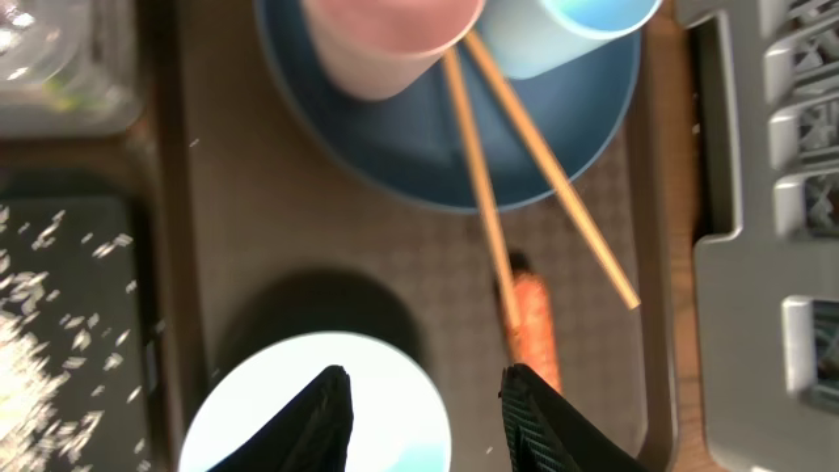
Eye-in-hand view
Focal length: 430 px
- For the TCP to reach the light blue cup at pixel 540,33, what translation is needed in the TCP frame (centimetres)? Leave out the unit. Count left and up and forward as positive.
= [-5.5, +7.0, +14.7]
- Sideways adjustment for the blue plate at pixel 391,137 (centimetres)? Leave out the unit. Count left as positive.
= +1.8
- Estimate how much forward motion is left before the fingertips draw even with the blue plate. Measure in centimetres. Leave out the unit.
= 17.5
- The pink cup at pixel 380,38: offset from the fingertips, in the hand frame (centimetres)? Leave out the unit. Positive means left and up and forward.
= [+1.5, +6.9, +10.9]
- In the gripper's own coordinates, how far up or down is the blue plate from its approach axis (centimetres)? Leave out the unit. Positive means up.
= +1.6
